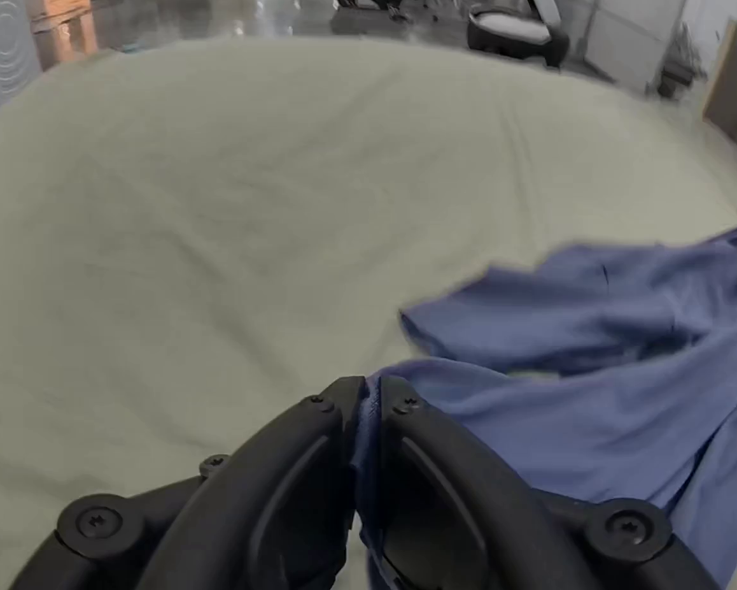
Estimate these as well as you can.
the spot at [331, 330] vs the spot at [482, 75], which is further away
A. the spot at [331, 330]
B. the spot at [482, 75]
B
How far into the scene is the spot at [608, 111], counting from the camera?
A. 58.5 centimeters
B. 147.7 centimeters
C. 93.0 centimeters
A
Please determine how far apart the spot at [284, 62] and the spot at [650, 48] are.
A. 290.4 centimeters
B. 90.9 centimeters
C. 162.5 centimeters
A
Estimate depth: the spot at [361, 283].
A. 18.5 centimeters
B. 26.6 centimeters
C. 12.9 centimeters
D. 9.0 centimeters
B
